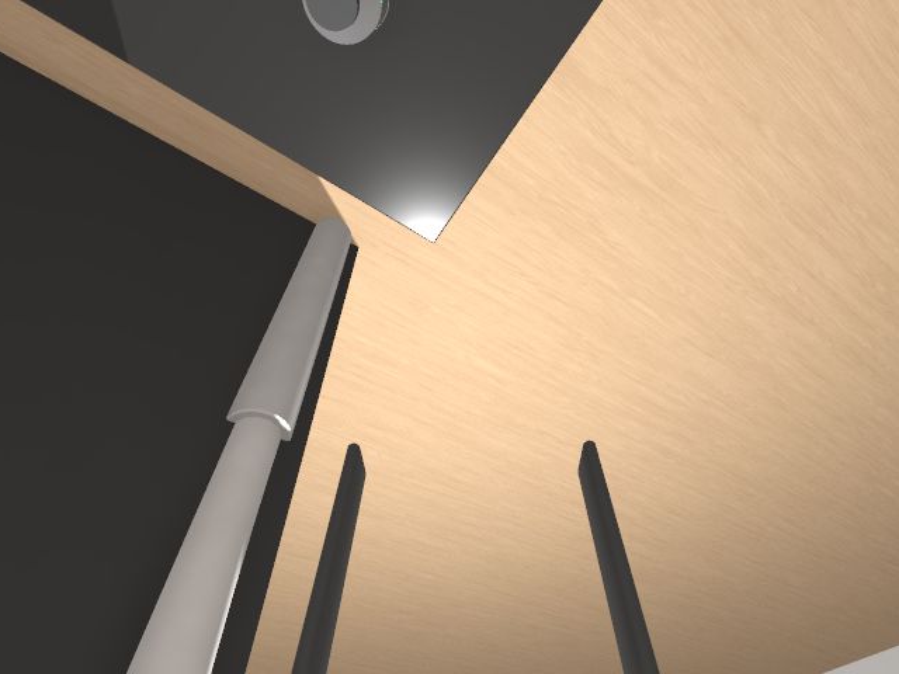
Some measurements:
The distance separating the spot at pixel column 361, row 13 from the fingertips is 299 mm.
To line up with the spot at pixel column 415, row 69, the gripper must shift left.
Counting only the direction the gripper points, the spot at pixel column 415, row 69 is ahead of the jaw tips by 384 mm.
